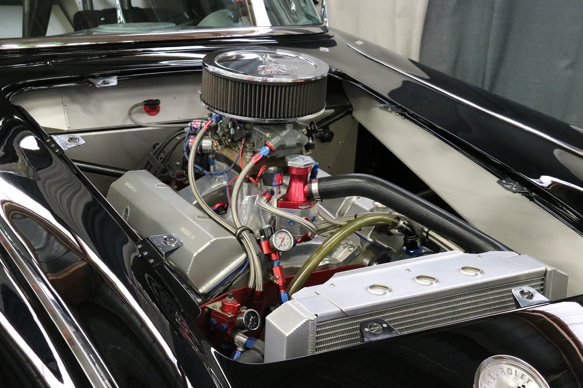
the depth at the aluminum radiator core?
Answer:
Roughly 1.76 m from the viewpoint.
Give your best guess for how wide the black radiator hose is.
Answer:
0.06 m wide.
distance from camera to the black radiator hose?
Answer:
Its depth is about 2.15 m.
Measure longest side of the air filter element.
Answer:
My estimate is 0.33 m.
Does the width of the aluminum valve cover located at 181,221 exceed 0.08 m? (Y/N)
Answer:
Y.
